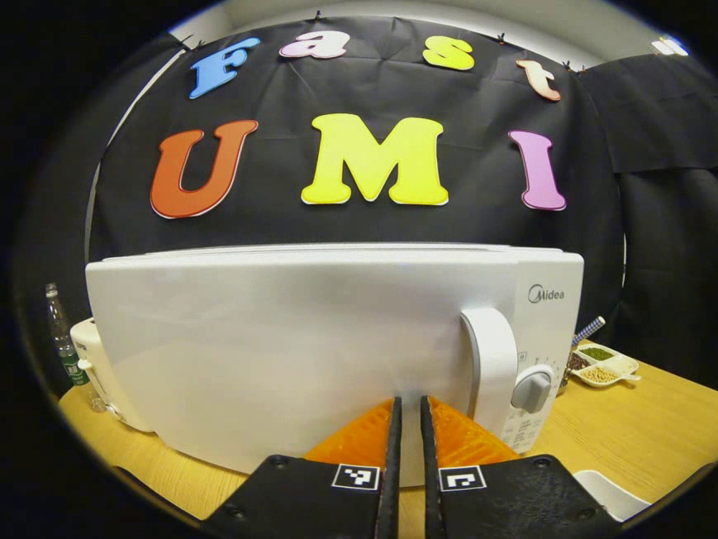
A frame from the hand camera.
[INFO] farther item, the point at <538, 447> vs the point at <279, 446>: The point at <538, 447>.
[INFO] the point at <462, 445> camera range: 7.8 centimetres.
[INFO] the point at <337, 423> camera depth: 13.6 centimetres.
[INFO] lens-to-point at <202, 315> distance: 13.1 centimetres.
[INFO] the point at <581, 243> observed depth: 55.4 centimetres.
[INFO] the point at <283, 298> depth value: 13.0 centimetres.
